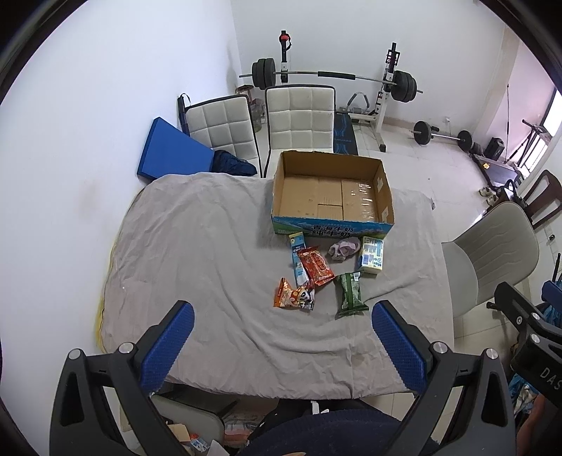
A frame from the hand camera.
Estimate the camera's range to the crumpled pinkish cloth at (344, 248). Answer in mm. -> ~558 millimeters
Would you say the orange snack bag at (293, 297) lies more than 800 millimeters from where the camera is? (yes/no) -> no
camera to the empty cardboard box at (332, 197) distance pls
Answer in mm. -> ~664 millimeters
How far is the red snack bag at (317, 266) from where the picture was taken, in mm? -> ~552 millimeters
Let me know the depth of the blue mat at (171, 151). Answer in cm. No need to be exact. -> ~79 centimeters
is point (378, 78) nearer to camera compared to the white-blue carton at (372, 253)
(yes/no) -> no
